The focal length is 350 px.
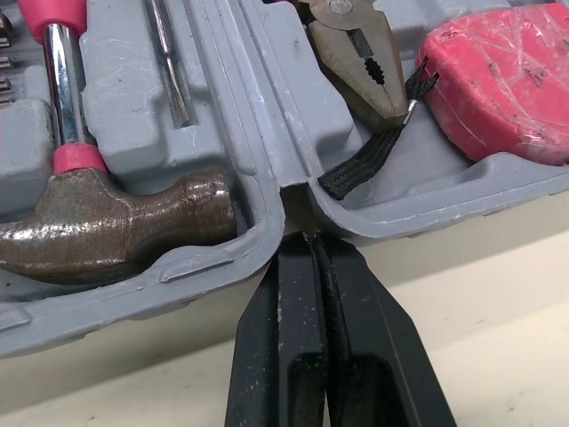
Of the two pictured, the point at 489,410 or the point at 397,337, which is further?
the point at 489,410

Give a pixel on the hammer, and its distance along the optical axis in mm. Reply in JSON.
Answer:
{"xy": [108, 219], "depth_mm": 78}

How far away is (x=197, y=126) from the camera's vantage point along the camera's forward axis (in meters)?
0.10

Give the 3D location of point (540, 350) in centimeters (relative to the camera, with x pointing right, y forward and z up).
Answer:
(7.4, 9.9, -3.8)

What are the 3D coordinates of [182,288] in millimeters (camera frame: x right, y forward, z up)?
(-21, 72, -15)

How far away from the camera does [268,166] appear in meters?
0.09

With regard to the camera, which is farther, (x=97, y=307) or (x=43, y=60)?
(x=43, y=60)

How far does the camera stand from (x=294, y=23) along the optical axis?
0.351ft

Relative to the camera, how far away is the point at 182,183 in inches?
3.32

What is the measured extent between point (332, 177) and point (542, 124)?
6.3cm

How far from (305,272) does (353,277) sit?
11mm

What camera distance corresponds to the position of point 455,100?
103 millimetres

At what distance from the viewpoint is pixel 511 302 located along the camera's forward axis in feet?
0.34

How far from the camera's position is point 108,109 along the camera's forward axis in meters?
0.09

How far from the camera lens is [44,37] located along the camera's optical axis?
0.10 metres

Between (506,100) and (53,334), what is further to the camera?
(506,100)

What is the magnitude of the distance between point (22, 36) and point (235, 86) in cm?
7.3
